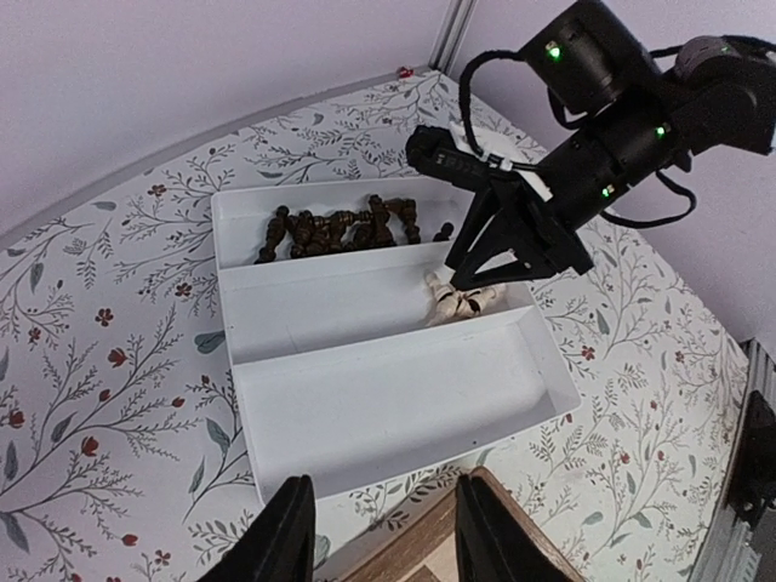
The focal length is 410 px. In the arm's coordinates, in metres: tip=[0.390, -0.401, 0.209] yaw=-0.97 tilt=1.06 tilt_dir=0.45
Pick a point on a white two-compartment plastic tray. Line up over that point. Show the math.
White two-compartment plastic tray: at (357, 394)
Where the gripper would land: (314, 517)
Gap right in the picture ≈ 0.028 m
Gap up in the picture ≈ 0.095 m
Picture right, in the arm's axes = (cos(yaw), sin(yaw)) = (cos(-0.97), sin(-0.97)) = (0.565, -0.825)
Picture up, in the arm's axes = (-sin(yaw), cos(yaw)) = (0.825, 0.565)
Move = gap right * picture right + gap up * picture up = 0.028 * (0.565, -0.825) + 0.095 * (0.825, 0.565) = (0.094, 0.031) m
Target = tip + move = (0.390, -0.401) + (0.094, 0.031) = (0.484, -0.370) m
Distance to move = sqrt(0.094^2 + 0.031^2) = 0.099 m
Lined up before the move (within 0.02 m)? 0.099 >= 0.02, so no
